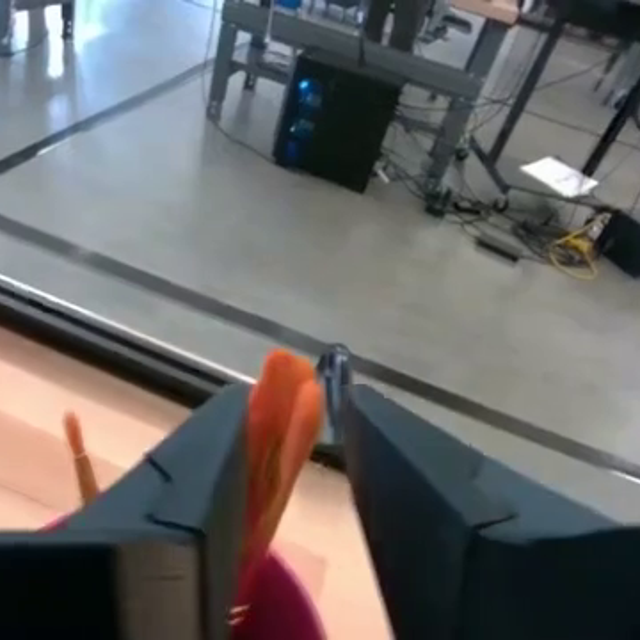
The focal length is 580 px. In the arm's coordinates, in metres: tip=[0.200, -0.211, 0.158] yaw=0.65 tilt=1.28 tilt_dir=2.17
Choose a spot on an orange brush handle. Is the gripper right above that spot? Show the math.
Orange brush handle: pixel (272, 440)
Where the gripper would land: (307, 417)
Error right in the picture: about -0.005 m
Error up in the picture: about -0.002 m
Picture right, in the arm's axes = (cos(yaw), sin(yaw)) = (cos(0.65), sin(0.65)) = (0.796, 0.605)
Picture up, in the arm's axes = (-sin(yaw), cos(yaw)) = (-0.605, 0.796)
Move = error right * picture right + error up * picture up = -0.005 * (0.796, 0.605) + (-0.002) * (-0.605, 0.796) = (-0.003, -0.005) m
Target = tip + move = (0.200, -0.211) + (-0.003, -0.005) = (0.197, -0.216) m
Length of the move = sqrt((-0.003)^2 + (-0.005)^2) = 0.006 m
Lined up (within 0.02 m)? 0.006 < 0.02, so yes
